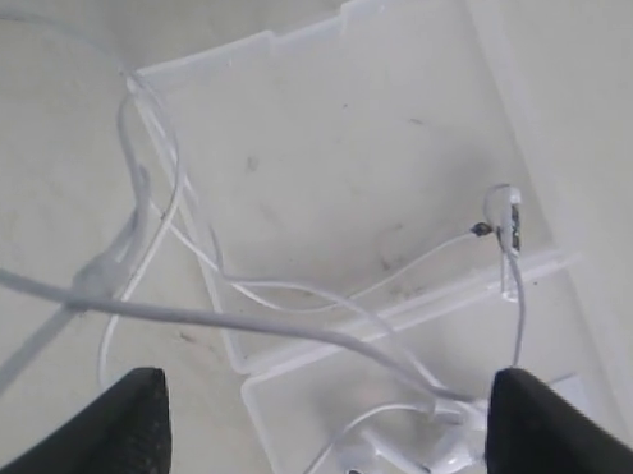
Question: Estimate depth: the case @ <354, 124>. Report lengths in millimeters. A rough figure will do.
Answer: Looking through the camera, the case @ <354, 124> is about 208 mm away.

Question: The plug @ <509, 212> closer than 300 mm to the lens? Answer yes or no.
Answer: Yes

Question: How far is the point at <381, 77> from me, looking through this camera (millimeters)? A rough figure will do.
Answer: The distance from the camera to the point at <381, 77> is 210 mm.

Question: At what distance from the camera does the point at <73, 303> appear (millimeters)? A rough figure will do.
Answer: The point at <73, 303> sits 205 mm from the camera.

